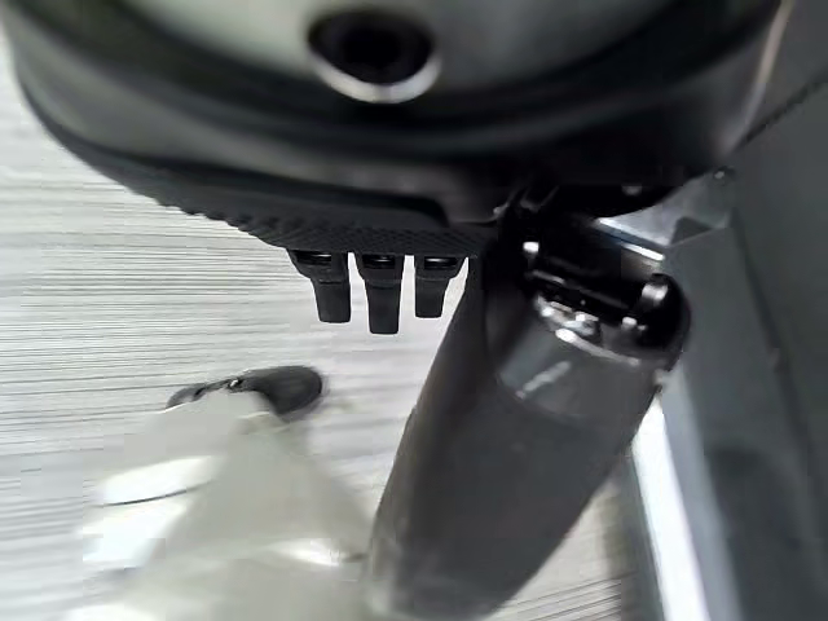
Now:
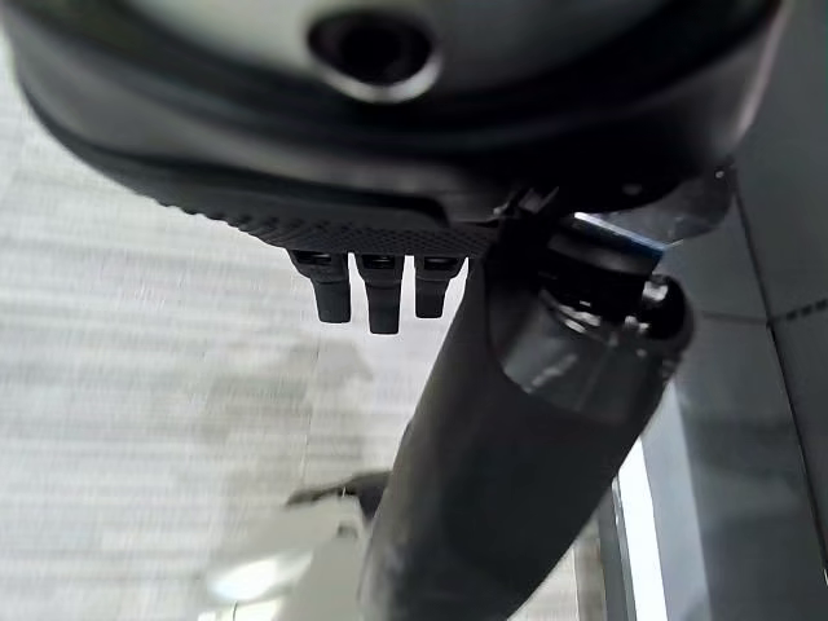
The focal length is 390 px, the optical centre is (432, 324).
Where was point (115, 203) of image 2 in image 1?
hidden
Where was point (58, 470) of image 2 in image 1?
[98, 312]
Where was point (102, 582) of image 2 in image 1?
[159, 402]
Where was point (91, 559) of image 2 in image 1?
[145, 384]
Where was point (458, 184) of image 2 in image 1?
on the gripper
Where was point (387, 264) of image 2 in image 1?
on the gripper
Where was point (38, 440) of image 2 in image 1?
[72, 288]
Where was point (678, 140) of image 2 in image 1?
on the gripper
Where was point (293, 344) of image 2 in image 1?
hidden
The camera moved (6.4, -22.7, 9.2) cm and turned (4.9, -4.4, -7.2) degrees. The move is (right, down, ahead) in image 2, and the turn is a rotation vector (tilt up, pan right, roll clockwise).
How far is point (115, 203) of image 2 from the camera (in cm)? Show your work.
In image 1: hidden, so can't triangulate
Depth by eye ≈ 63.2 cm
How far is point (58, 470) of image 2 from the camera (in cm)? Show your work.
In image 1: (98, 312)
Lens distortion: small
Corrected for the turn = (98, 312) rotated by (-4.9, 4.4, 7.2) degrees = (149, 308)
Parallax in y = 308 - 470 = -162 px
Pixels from centre = 308 - 324 = -16 px
Depth = (focal length * move down - pixels from centre * move ahead) / parallax = (390 * (-22.7) - (-16) * 9.2) / (-162) = (-8853 - (-147.2)) / (-162) = -8705.8 / (-162) = 53.7 cm
